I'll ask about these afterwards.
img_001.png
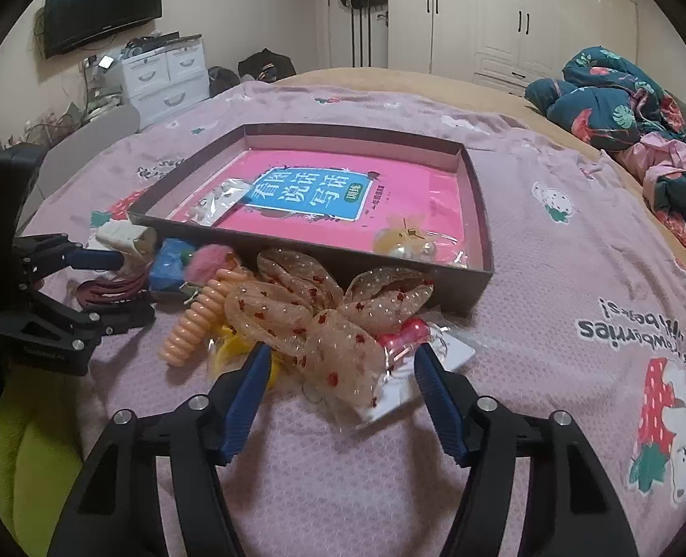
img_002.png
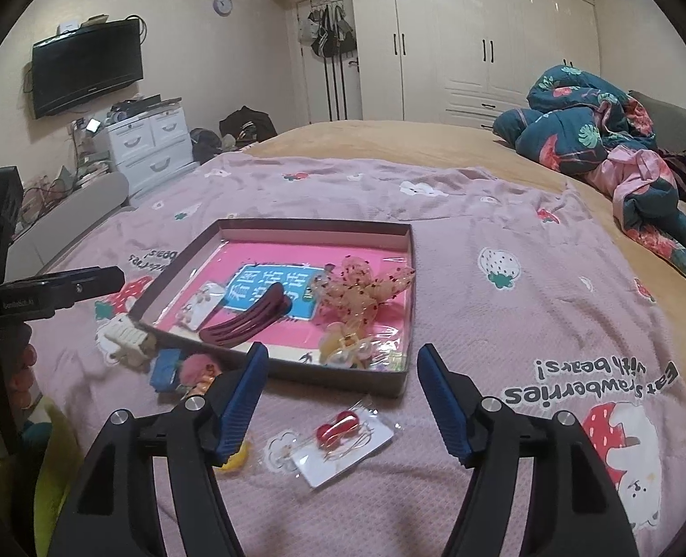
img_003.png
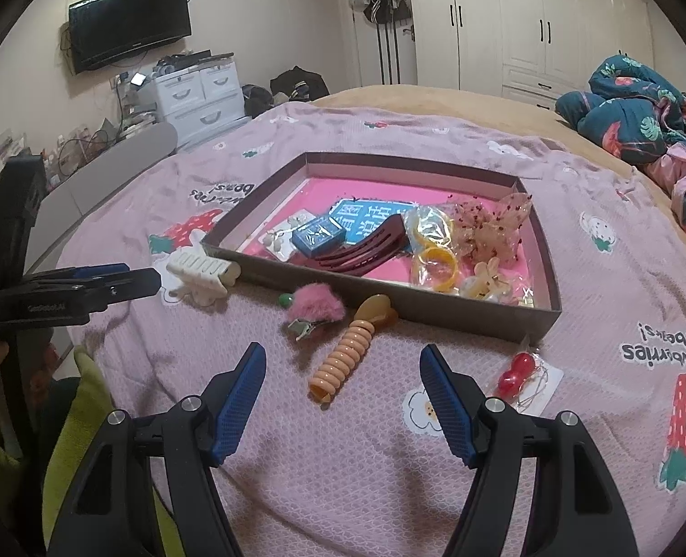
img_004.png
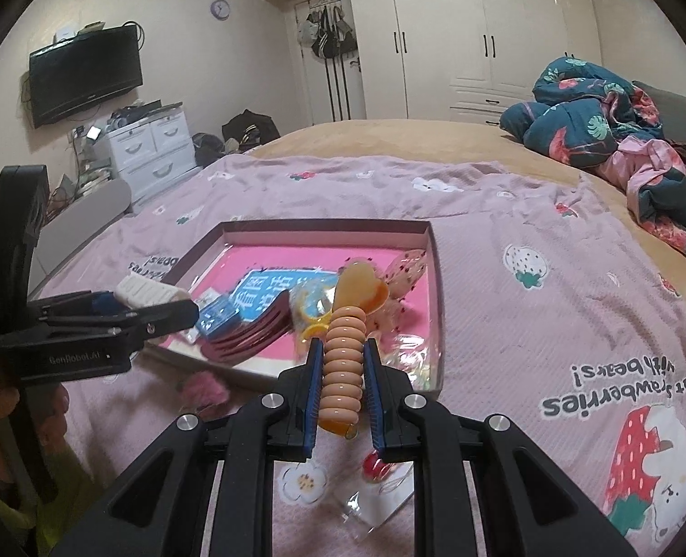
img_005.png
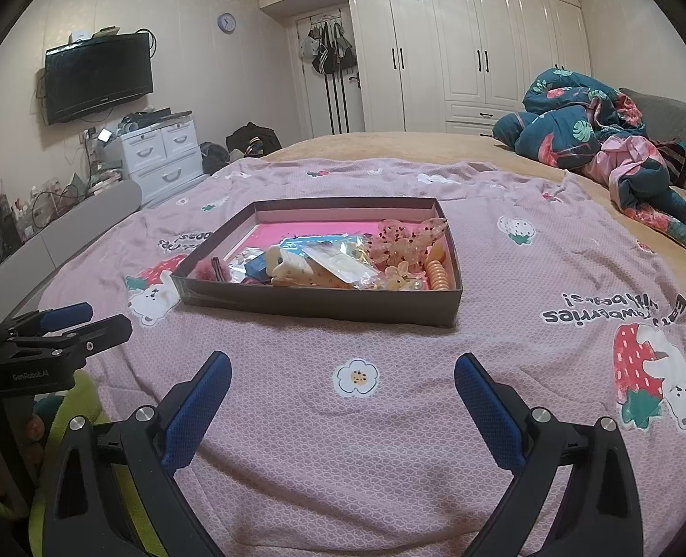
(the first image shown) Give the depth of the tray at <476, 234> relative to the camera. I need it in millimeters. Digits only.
193
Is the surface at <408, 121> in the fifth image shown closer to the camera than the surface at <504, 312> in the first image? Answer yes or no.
no
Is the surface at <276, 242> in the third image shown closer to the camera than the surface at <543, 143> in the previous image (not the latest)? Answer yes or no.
yes
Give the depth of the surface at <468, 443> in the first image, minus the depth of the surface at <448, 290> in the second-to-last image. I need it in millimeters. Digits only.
-212
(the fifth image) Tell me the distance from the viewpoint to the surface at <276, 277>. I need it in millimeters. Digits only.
241
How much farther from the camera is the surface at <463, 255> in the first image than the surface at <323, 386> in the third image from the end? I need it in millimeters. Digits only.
48
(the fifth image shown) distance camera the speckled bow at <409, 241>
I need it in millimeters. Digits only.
277
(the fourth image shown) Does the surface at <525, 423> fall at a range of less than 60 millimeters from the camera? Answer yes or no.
no
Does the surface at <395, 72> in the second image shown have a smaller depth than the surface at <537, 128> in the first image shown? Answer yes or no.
no
